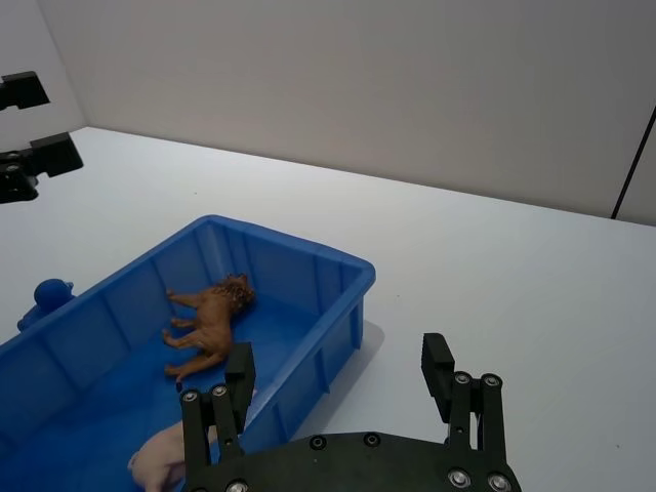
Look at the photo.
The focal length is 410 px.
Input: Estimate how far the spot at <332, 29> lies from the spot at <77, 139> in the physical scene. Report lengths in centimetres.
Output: 56 cm
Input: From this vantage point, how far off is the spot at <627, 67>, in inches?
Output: 15 in
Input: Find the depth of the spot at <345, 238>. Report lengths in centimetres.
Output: 45 cm
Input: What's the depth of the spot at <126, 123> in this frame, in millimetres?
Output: 782 mm
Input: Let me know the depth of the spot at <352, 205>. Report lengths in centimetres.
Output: 51 cm
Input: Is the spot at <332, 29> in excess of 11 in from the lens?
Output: yes
